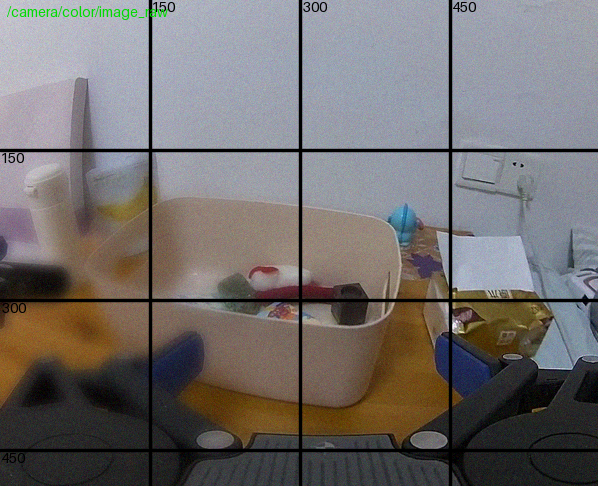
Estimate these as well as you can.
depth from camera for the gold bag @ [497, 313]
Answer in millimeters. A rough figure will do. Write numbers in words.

Three hundred forty millimetres

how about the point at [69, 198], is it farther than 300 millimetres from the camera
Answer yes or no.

Yes

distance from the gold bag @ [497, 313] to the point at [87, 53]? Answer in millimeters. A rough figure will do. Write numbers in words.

Eight hundred eighty-eight millimetres

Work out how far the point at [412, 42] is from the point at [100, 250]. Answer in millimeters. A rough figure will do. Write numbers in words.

Five hundred sixty-four millimetres

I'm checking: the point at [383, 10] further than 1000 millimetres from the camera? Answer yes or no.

No

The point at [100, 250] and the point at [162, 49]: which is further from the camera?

The point at [162, 49]

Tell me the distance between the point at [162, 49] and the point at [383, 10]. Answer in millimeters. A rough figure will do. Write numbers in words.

Four hundred nineteen millimetres

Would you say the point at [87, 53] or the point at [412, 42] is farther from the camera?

The point at [87, 53]

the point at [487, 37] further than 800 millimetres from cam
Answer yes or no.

No

